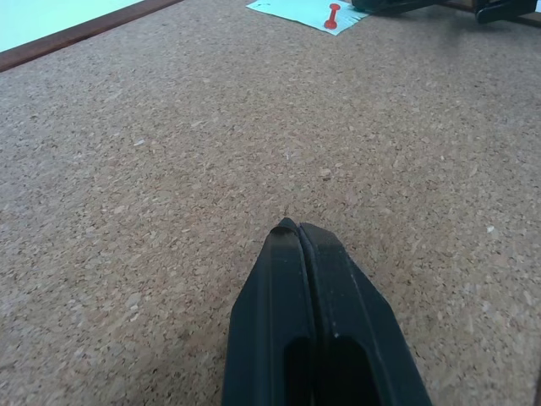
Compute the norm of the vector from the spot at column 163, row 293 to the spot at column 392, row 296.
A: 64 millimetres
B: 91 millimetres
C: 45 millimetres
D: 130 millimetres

A

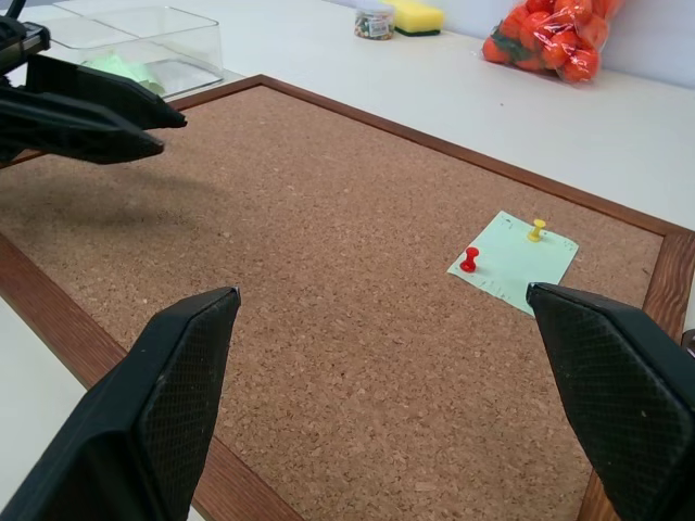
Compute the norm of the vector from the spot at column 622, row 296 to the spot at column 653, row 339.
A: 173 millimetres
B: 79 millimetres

A

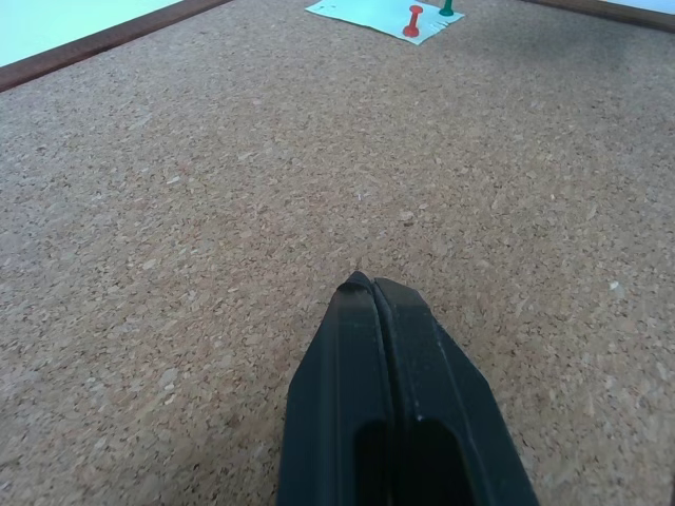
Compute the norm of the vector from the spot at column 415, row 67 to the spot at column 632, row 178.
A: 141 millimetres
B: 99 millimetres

B

